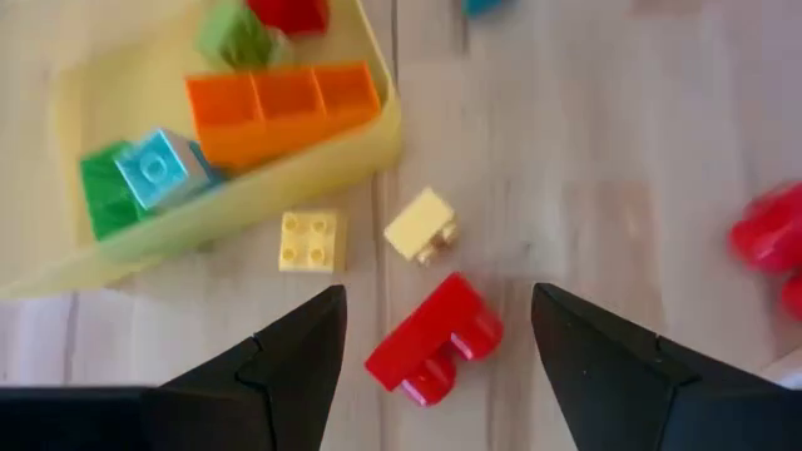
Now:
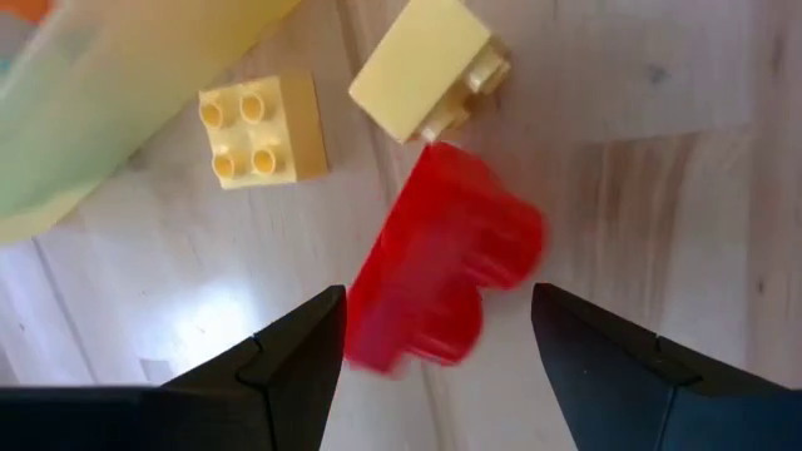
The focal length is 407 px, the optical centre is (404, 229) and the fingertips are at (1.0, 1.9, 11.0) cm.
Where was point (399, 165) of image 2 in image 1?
[391, 276]
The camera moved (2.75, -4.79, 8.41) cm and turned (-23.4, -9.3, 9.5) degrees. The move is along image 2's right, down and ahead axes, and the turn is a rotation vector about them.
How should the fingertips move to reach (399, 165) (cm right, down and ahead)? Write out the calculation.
Match in image 1: (391, 276)
Lens distortion: small
Without the rotation = (391, 276) rotated by (23.4, 9.3, -9.5) degrees = (453, 102)
Disparity in y = 102 - 165 = -63 px
Pixels from centre = 102 - 229 = -127 px
Depth = (focal length * move down - pixels from centre * move ahead) / disparity = (407 * (-4.79) - (-127) * 8.41) / (-63) = (-1949.53 - (-1068.07)) / (-63) = -881.46 / (-63) = 14.0 cm
Right of the camera = (x - centre x) * depth / focal length = (399 - 404) * 14.0 / 407 = -0.2 cm
Down from the camera = (y - centre y) * depth / focal length = (165 - 229) * 14.0 / 407 = -2.2 cm
From the fingertips = (right, down, depth) - fingertips = (-0.2, -2.2, 14.0) - (1.0, 1.9, 11.0) = (-1.2, -4.1, 3.0) cm
Would the fingertips close on that exact spot? no
